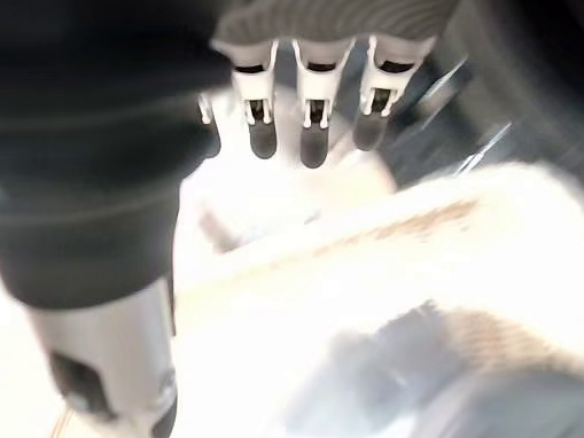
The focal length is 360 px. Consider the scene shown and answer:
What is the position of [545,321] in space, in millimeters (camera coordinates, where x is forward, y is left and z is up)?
(231, -156, -64)

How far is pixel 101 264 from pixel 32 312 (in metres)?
0.019

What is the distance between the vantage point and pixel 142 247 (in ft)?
0.217

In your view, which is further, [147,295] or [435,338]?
[435,338]

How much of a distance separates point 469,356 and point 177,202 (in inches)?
9.30

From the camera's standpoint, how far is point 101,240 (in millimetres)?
59

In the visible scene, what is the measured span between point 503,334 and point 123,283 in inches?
9.78

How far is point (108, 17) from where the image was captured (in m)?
0.046

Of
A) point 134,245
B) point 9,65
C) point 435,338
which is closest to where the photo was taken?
point 9,65

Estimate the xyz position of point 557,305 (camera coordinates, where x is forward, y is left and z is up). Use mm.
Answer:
(231, -162, -54)

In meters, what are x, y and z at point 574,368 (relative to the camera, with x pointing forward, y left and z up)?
(0.212, -0.160, -0.086)

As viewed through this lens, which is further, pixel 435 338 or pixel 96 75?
pixel 435 338

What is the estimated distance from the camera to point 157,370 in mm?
80

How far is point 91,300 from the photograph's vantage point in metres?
0.066

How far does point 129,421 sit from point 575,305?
25.4 cm

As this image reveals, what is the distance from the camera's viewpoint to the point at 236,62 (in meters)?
0.134

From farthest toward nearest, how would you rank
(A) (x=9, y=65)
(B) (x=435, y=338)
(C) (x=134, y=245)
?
1. (B) (x=435, y=338)
2. (C) (x=134, y=245)
3. (A) (x=9, y=65)

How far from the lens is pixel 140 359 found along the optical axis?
0.250 ft

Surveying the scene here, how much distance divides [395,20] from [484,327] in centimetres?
22.4

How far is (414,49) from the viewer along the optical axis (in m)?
0.126

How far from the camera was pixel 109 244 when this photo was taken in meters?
0.061

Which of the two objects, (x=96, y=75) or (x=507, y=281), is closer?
(x=96, y=75)

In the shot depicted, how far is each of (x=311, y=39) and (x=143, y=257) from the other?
5.9 cm
